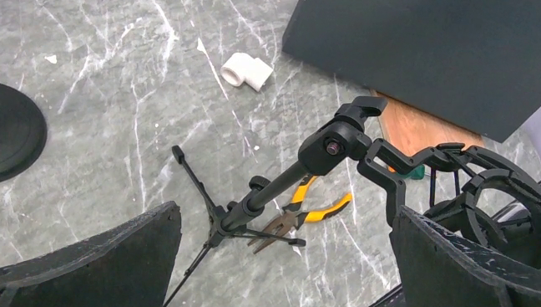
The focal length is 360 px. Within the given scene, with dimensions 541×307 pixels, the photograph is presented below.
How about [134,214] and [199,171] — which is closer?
[134,214]

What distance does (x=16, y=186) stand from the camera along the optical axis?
383mm

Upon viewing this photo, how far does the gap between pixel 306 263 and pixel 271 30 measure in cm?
35.6

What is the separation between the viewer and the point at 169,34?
1.665 feet

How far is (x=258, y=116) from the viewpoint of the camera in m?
0.509

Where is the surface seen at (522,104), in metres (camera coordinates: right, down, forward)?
(0.422, -0.083, 0.569)

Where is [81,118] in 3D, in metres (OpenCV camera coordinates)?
(-0.213, -0.039, 0.428)

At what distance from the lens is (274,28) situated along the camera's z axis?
22.71 inches

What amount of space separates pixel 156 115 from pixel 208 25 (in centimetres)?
16.5

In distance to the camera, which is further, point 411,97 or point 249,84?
point 411,97

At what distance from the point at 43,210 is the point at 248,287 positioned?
230 millimetres

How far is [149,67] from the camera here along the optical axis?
0.479 metres

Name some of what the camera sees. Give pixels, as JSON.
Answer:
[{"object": "stand", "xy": [282, 184]}]

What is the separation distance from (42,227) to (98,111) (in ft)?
0.458

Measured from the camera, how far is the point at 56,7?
0.466 meters

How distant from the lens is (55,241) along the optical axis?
1.235ft

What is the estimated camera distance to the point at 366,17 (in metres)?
0.490

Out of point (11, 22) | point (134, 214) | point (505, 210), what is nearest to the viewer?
point (134, 214)
